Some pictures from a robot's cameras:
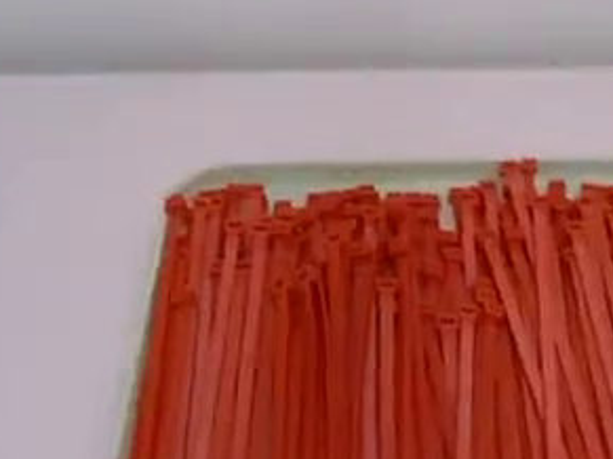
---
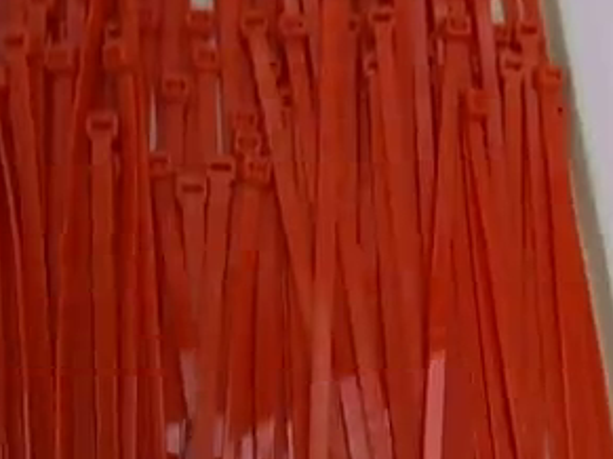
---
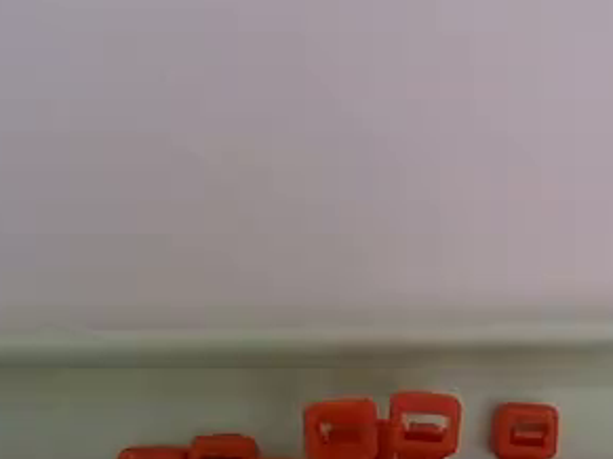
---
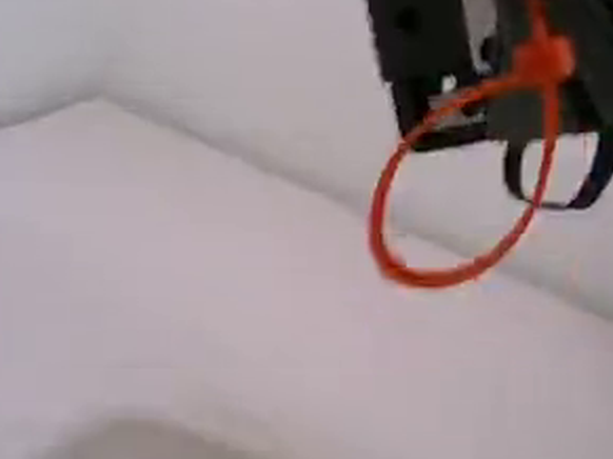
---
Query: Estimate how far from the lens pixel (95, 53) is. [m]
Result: Approximately 0.936 m
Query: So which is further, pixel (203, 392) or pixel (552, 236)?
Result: Pixel (552, 236)
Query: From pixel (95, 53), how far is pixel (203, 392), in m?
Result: Approximately 0.523 m
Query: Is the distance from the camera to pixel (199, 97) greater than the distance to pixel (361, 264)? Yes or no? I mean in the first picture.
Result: Yes
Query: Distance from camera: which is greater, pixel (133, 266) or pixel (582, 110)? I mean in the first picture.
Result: Pixel (582, 110)
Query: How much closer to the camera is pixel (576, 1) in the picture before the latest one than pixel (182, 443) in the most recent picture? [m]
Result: 0.282 m
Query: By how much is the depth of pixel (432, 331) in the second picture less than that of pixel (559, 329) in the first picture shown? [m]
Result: 0.079 m
